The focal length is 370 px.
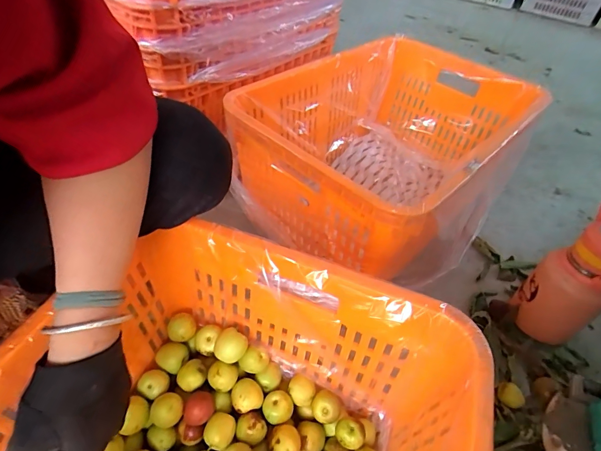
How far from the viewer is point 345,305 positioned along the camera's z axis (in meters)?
0.376

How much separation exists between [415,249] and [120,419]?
0.391 meters

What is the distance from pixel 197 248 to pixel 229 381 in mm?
177

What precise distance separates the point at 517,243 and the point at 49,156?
830 mm

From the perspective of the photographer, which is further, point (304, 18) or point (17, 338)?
point (304, 18)

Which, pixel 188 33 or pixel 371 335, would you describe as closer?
pixel 371 335

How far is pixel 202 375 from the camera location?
0.457 m

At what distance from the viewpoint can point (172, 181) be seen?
362mm

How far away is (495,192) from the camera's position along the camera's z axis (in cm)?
77.0

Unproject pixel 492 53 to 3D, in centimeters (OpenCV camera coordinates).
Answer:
(77.5, -69.4, 151.2)

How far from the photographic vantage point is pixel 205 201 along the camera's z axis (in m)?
0.383

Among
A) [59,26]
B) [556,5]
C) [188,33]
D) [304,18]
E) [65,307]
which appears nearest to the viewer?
[59,26]

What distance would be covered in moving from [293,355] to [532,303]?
16.14 inches

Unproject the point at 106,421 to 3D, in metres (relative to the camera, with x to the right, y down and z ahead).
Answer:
(-0.152, 0.154, 0.295)

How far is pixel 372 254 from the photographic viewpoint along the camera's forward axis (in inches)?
20.37

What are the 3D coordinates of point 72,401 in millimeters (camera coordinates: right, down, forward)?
(-164, 127, 270)

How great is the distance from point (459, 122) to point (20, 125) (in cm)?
80.7

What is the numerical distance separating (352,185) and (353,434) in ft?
0.975

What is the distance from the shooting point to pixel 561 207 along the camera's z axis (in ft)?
2.878

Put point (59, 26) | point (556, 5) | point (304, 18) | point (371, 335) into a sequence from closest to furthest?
point (59, 26)
point (371, 335)
point (304, 18)
point (556, 5)

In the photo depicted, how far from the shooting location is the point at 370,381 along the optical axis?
0.448 metres

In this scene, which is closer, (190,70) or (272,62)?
(190,70)

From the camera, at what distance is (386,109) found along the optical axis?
93.9 centimetres
